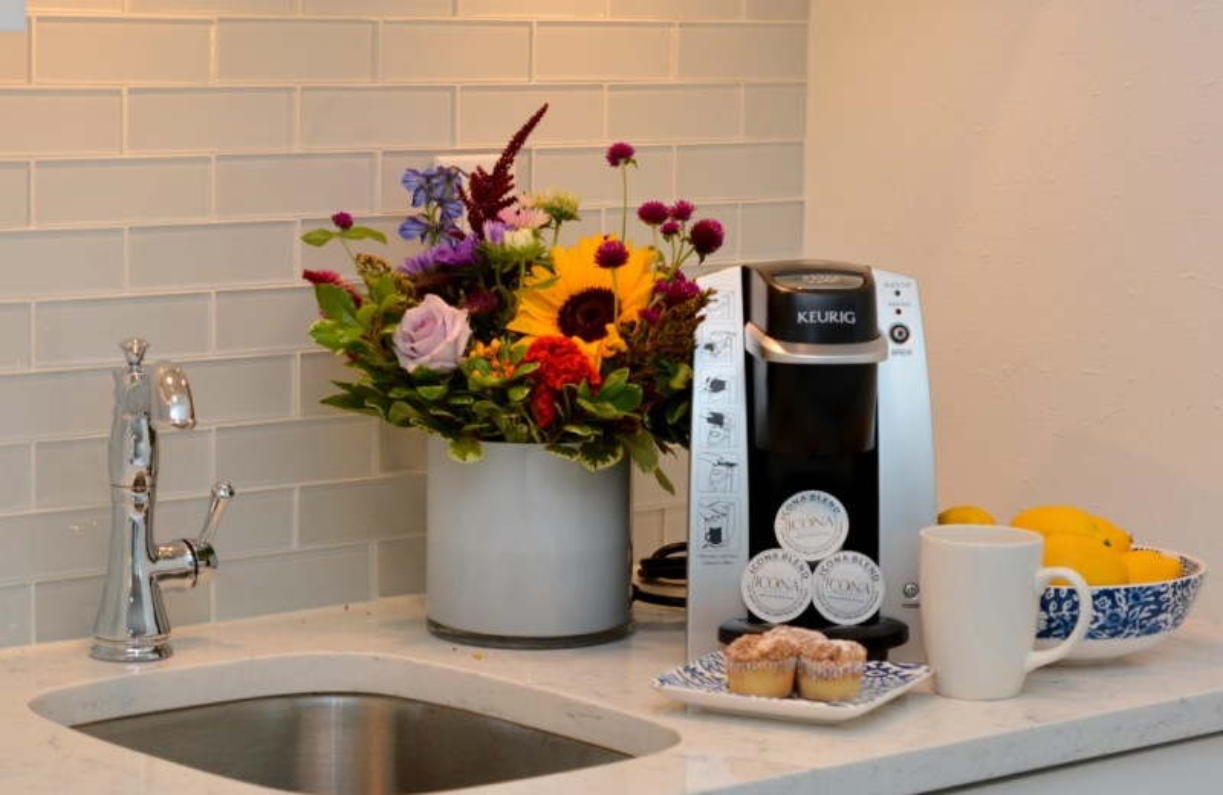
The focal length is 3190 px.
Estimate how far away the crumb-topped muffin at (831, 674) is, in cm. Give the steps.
Endpoints: (796, 670), (864, 670)
Actual span ~ 4.5 cm
Span in pixels = 864 - 796 = 68 px
Distance = focal length * actual span / span in pixels = 3190 * 4.5 / 68 = 211.1 cm
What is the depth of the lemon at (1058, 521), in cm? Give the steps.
Endpoints: (1010, 524), (1105, 535)
Actual span ~ 6.8 cm
Span in pixels = sqrt((1105 - 1010)**2 + (535 - 524)**2) = 96 px
Distance = focal length * actual span / span in pixels = 3190 * 6.8 / 96 = 226.0 cm
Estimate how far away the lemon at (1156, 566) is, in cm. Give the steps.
Endpoints: (1125, 567), (1181, 562)
Actual span ~ 4.0 cm
Span in pixels = sqrt((1181 - 1125)**2 + (567 - 562)**2) = 56 px
Distance = focal length * actual span / span in pixels = 3190 * 4.0 / 56 = 227.9 cm
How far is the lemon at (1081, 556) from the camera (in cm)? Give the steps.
Endpoints: (1044, 541), (1129, 578)
Actual span ~ 6.5 cm
Span in pixels = sqrt((1129 - 1044)**2 + (578 - 541)**2) = 93 px
Distance = focal length * actual span / span in pixels = 3190 * 6.5 / 93 = 223.0 cm
